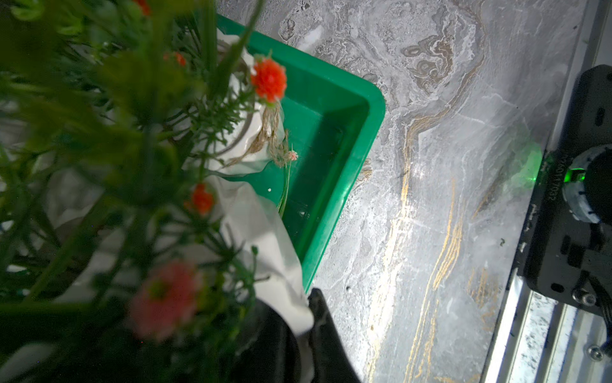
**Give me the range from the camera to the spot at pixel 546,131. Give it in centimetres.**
19.7 cm

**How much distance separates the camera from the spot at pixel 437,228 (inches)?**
7.9 in

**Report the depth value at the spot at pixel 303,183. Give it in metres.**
0.203 m

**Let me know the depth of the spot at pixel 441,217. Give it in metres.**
0.200 m

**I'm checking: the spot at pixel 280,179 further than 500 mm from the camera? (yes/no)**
No

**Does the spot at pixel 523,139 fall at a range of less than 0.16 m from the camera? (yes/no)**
No

